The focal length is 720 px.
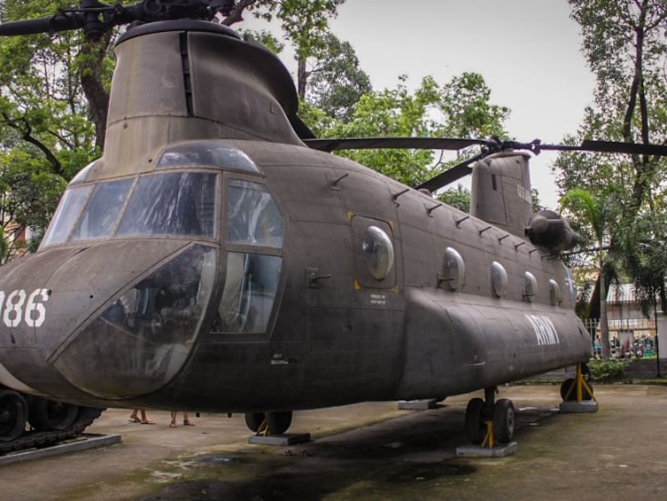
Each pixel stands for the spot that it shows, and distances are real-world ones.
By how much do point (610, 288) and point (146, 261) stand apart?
77.1 feet

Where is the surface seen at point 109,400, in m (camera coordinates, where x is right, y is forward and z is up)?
(-1.55, 5.00, -1.04)

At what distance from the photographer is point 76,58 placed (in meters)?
15.7

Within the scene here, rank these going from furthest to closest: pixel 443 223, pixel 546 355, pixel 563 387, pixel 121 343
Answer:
pixel 563 387 → pixel 546 355 → pixel 443 223 → pixel 121 343

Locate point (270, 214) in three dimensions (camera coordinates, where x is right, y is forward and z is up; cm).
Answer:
(-50, 575, 29)

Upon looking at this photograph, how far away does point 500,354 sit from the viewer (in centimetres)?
830

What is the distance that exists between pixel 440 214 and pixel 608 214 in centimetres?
1490

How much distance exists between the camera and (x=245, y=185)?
569 cm

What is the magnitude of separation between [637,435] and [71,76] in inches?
746

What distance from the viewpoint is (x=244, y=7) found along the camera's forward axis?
1803 cm

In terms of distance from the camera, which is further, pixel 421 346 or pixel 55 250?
pixel 421 346

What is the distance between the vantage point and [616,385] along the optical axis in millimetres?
20755

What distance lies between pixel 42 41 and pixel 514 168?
35.7 feet

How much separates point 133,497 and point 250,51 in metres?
4.55

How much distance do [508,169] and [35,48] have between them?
11365 millimetres

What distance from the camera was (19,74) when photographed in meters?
18.0

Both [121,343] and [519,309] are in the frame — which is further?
[519,309]

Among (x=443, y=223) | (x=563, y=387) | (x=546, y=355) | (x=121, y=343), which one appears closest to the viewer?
(x=121, y=343)

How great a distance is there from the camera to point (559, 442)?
10.3 meters

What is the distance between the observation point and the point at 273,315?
5453 mm

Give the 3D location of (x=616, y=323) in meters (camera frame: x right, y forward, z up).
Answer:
(13.38, 34.07, -3.43)

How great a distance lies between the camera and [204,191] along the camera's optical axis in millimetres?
5449

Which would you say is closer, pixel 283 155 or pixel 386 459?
pixel 283 155
